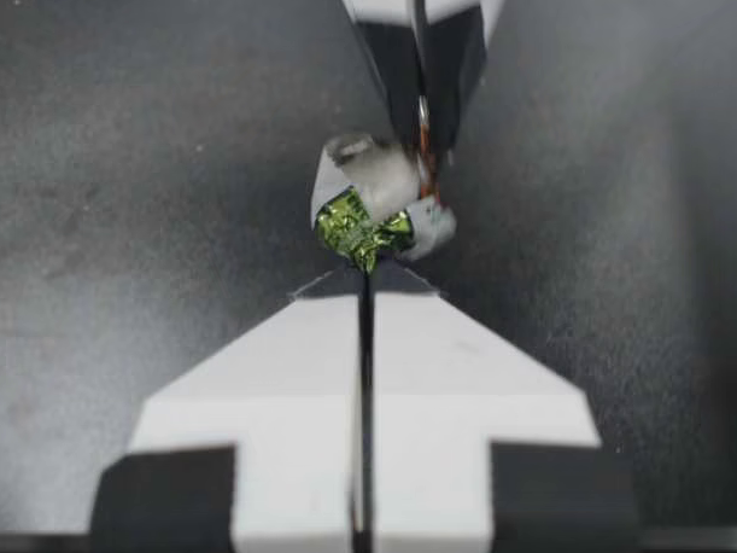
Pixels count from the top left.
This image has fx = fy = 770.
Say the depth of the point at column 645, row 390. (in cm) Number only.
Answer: 35.5
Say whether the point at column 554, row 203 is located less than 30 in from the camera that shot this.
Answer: yes
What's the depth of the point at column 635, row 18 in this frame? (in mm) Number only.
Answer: 448
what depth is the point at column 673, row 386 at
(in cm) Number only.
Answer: 35.5
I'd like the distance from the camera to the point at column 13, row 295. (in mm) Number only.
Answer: 395
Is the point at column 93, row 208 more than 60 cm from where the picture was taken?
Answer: no
